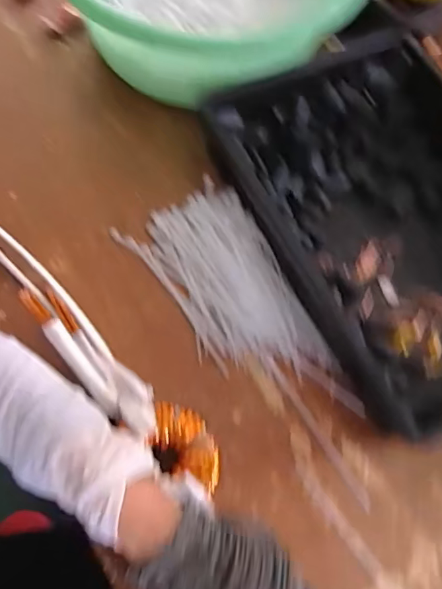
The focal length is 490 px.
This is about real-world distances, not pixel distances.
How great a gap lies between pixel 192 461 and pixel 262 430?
0.089m

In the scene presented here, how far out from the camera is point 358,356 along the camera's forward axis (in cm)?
42.4

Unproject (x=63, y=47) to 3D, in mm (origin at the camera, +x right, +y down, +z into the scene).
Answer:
(-183, -274, 583)

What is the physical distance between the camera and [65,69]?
0.568 metres

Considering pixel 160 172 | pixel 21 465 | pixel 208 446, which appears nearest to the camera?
pixel 21 465

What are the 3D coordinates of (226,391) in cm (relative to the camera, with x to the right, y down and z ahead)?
(0.3, 8.9, 42.6)

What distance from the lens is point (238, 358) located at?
43.6 cm

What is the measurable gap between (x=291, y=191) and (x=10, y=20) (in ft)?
1.284

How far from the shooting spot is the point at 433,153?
0.529m

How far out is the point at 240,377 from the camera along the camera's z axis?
0.430 m

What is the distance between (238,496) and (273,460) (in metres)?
0.042

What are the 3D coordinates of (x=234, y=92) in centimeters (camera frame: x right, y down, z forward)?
(1.0, -19.2, 51.4)

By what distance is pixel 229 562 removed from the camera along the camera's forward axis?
27.0cm

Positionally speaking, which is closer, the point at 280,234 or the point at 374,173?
the point at 280,234

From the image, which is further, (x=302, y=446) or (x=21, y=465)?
(x=302, y=446)

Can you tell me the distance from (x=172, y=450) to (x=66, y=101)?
0.403 m

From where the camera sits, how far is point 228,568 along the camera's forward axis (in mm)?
268

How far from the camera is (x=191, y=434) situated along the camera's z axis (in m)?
0.361

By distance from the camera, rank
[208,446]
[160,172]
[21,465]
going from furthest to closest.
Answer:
[160,172] → [208,446] → [21,465]

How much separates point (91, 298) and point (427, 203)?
0.345m

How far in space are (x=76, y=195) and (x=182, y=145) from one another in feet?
0.403

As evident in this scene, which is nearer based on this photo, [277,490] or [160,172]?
[277,490]

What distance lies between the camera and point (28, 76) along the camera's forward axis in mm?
560
